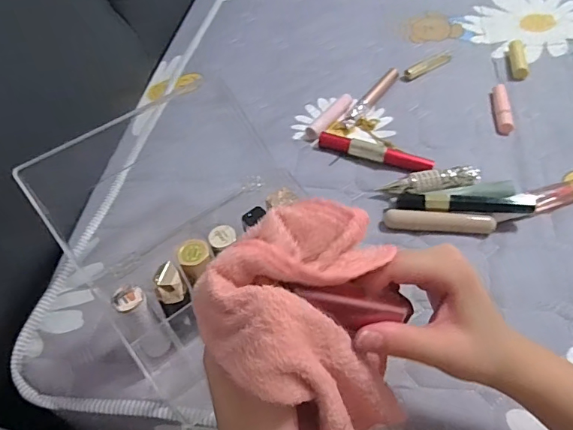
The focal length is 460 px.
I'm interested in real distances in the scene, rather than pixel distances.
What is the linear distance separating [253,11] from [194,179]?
367 millimetres

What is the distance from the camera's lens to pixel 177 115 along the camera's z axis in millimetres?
590

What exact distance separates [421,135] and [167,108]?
1.059ft

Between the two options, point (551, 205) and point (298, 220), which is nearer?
point (298, 220)

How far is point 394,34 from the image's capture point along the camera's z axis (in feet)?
2.238

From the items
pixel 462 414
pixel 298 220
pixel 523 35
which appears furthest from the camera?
pixel 523 35

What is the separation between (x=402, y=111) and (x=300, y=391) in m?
0.452

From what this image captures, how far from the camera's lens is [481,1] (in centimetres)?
73.6

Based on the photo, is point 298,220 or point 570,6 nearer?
point 298,220

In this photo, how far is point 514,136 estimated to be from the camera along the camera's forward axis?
1.778 feet

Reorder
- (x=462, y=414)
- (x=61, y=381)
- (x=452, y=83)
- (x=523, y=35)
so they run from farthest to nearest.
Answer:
(x=523, y=35)
(x=452, y=83)
(x=61, y=381)
(x=462, y=414)

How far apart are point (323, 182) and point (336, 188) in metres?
0.016

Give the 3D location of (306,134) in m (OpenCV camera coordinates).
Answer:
(0.023, -0.095, 0.548)

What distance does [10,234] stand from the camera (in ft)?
1.534

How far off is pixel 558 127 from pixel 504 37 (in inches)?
7.48

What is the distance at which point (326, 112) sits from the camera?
57.3 centimetres

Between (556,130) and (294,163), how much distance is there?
0.315 metres

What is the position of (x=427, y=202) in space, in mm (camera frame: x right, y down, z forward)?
(138, -13, 452)

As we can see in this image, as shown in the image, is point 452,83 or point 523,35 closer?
point 452,83

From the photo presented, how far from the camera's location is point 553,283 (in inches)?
16.39

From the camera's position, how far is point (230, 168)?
52.8cm

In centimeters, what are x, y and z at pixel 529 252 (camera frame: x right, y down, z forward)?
(23.0, 3.5, 43.8)

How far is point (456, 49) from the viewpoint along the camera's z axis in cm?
65.1
